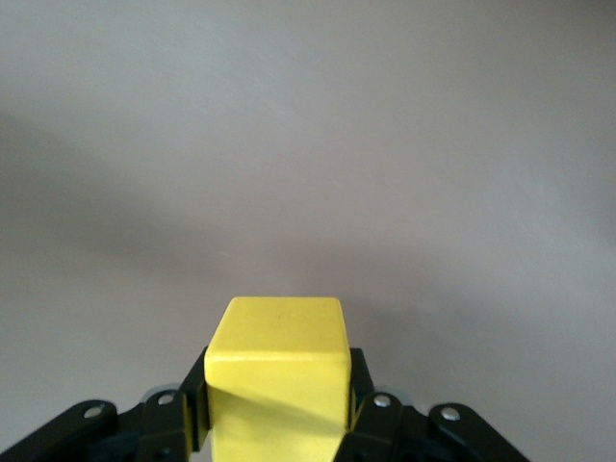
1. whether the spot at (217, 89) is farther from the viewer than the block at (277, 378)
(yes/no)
yes
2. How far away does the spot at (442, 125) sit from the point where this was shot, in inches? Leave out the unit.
11.7
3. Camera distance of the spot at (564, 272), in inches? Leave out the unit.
12.3
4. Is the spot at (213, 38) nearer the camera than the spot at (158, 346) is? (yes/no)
yes
